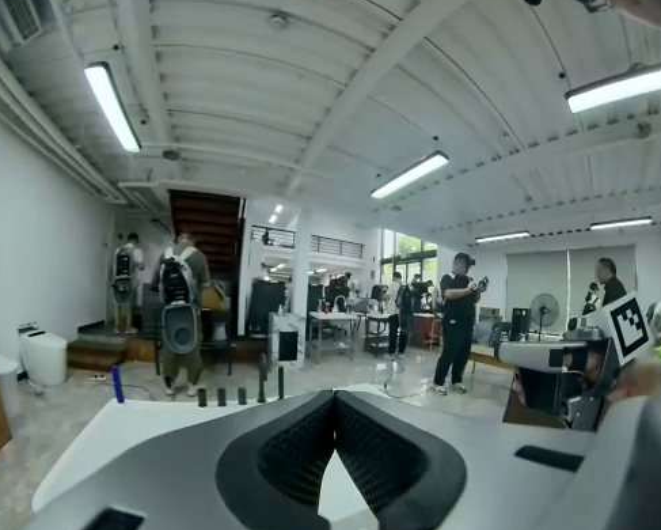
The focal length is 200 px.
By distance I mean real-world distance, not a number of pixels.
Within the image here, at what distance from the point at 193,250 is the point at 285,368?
2010 millimetres

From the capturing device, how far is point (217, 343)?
273.6cm

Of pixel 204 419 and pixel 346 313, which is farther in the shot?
pixel 346 313

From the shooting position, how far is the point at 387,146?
2390 mm

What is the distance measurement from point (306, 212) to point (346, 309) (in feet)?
6.808

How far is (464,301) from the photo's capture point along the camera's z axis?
84.10 inches

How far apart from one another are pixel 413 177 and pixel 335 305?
260.6 cm

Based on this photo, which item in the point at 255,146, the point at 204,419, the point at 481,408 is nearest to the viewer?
the point at 204,419

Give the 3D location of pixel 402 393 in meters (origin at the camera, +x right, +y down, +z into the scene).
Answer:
(0.914, 1.606, 2.215)

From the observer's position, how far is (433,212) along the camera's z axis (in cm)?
420.3

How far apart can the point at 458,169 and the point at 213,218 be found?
4345 mm

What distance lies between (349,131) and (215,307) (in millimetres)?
2960

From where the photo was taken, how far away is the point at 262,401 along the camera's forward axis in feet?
3.023

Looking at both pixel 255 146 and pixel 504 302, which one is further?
pixel 504 302

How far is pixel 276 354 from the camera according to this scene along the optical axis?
2714 millimetres

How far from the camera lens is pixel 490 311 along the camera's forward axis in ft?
16.083

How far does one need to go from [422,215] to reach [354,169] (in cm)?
228.3

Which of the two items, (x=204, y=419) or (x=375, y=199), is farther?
(x=375, y=199)

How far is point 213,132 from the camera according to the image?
2.124m

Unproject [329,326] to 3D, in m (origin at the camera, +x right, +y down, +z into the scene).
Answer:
(-0.030, 1.288, 4.152)

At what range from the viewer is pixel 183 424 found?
2.057ft

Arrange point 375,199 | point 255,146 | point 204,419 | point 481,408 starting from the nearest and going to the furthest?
1. point 204,419
2. point 481,408
3. point 255,146
4. point 375,199

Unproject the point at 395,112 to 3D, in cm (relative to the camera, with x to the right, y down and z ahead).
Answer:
(65.2, -157.6, 182.6)
